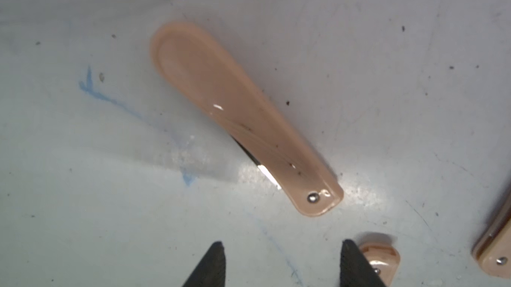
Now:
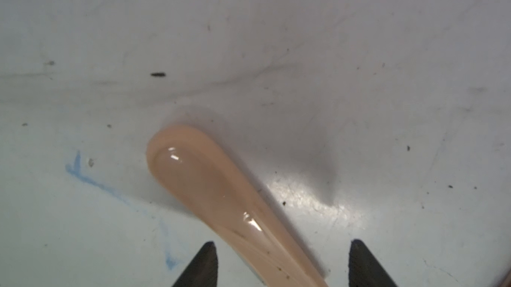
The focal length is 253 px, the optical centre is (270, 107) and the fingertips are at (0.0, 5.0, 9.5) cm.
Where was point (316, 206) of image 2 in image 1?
[319, 103]
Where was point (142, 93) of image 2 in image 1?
out of view
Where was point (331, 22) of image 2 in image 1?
out of view
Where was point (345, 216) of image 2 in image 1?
[349, 112]
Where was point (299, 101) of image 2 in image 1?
out of view
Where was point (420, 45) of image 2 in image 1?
out of view
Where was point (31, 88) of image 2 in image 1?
[39, 4]
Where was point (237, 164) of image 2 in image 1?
[237, 61]
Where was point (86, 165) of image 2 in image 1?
[97, 80]
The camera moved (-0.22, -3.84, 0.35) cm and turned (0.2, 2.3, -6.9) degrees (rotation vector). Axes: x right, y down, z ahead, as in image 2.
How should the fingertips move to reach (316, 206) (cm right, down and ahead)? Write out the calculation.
Match in image 1: (319, 103)
Lens distortion: small
With the camera's turn undone = (319, 103) rotated by (-0.2, -2.3, 6.9) degrees = (309, 109)
Parallax in y = 109 - 206 = -97 px
Pixels from centre = 109 - 107 = 2 px
Depth = (focal length * move down - pixels from centre * move ahead) / parallax = (253 * (-3.84) - 2 * 0.35) / (-97) = (-971.52 - 0.7) / (-97) = -972.22 / (-97) = 10.0 cm
Right of the camera: about 1.8 cm
Down from the camera: about 3.7 cm
Offset = (right, down, depth) - fingertips = (1.8, 3.7, 10.0) - (0.0, 5.0, 9.5) = (1.8, -1.3, 0.5) cm
Is that point where the fingertips would close? maybe
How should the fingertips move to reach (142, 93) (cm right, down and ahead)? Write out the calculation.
Match in image 1: out of view, so can't triangulate
Estimated depth: about 8.7 cm
Right of the camera = (x - centre x) * depth / focal length = (142 - 270) * 8.7 / 253 = -4.4 cm
Down from the camera = (y - centre y) * depth / focal length = (93 - 107) * 8.7 / 253 = -0.5 cm
Offset = (right, down, depth) - fingertips = (-4.4, -0.5, 8.7) - (0.0, 5.0, 9.5) = (-4.4, -5.5, -0.8) cm
Is that point where the fingertips would close? no
